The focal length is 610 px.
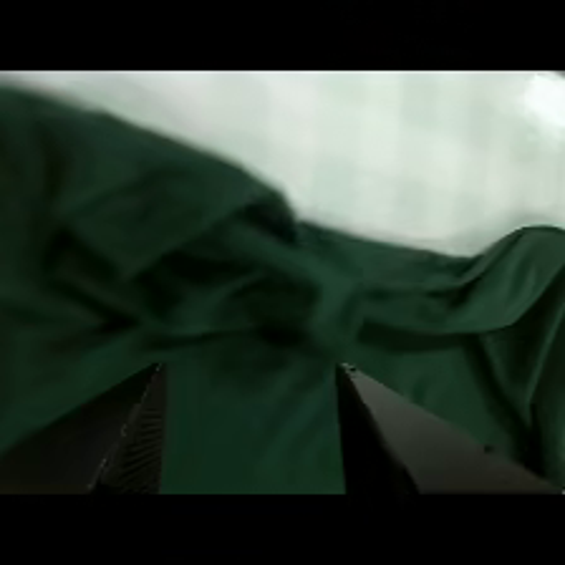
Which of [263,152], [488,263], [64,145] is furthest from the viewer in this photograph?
[488,263]

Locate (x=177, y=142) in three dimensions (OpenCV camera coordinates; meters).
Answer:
(-0.044, -0.077, 0.311)

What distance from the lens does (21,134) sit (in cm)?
26.3

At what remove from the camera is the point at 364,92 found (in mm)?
393

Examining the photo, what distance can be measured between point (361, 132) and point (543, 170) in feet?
0.76

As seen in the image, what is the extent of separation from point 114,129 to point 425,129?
238 millimetres

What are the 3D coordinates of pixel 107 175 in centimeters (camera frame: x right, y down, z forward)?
(-7.4, -5.5, 28.6)

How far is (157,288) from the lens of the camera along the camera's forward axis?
12.06 inches

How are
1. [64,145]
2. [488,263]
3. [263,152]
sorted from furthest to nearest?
[488,263] > [263,152] > [64,145]

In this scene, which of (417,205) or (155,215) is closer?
(155,215)

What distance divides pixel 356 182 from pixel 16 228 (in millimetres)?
217

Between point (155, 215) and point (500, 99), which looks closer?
point (155, 215)

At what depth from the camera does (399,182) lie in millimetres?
420

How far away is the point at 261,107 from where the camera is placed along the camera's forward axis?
0.34 meters

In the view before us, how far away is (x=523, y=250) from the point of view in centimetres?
48.7

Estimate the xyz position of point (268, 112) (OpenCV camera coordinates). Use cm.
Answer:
(0.3, -10.3, 34.7)

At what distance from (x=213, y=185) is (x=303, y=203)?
0.228ft

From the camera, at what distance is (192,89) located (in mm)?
315

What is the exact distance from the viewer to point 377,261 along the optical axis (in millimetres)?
403

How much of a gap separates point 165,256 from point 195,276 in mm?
21

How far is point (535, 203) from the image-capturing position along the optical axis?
531mm

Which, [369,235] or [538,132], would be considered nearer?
[369,235]

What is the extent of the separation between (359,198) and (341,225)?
2.4cm
